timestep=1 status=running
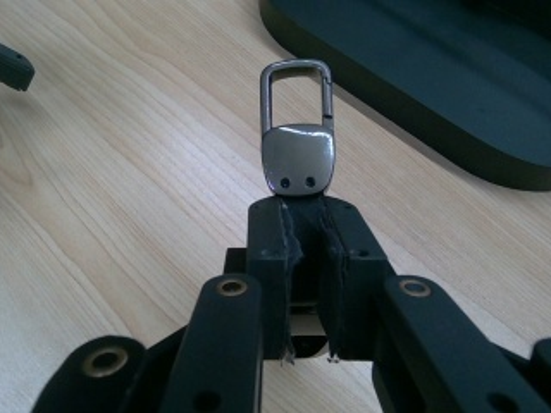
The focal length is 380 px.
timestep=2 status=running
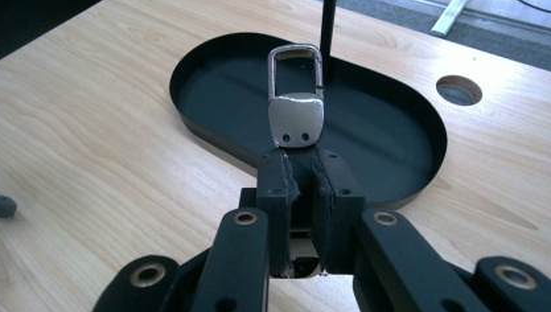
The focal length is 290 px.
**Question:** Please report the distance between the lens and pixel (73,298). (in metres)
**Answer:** ~0.230 m

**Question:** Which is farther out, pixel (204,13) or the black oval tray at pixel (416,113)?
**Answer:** pixel (204,13)

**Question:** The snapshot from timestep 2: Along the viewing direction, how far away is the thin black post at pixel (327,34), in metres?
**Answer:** ~0.287 m

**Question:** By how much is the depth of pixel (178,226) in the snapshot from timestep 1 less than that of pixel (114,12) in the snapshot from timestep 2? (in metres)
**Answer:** 0.230 m

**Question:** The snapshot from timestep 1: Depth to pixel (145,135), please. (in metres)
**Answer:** ~0.253 m

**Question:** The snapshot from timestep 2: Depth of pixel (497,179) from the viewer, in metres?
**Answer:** ~0.271 m

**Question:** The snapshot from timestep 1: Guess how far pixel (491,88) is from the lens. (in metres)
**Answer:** ~0.275 m

